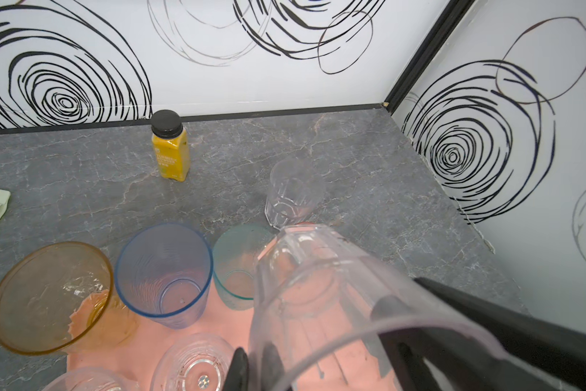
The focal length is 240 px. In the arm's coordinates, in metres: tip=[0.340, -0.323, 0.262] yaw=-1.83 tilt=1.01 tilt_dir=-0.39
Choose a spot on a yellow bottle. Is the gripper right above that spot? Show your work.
Yellow bottle: pixel (170, 145)
Spot straight below the gripper: (216, 369)
Offset right in the image ≈ -0.094 m
Offset up in the image ≈ 0.267 m
Image right, in the arm's axes = (cos(yaw), sin(yaw)) = (cos(-1.83), sin(-1.83)) = (-0.256, -0.967)
Image up, in the arm's axes = (-sin(yaw), cos(yaw)) = (0.967, -0.256)
Move = offset right * image right + offset up * image up = -0.094 * (-0.256, -0.967) + 0.267 * (0.967, -0.256) = (0.282, 0.023) m
Goal = tip + move = (0.340, -0.323) + (0.282, 0.023) = (0.622, -0.300) m
Distance to move = sqrt(0.282^2 + 0.023^2) = 0.283 m
Lined up (within 0.02 m)? 0.283 >= 0.02, so no
